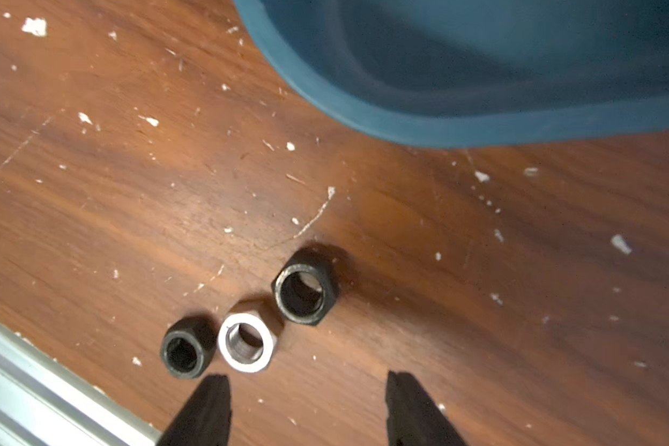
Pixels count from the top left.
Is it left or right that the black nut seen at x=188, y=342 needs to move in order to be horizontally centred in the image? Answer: right
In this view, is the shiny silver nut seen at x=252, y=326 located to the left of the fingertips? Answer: Yes
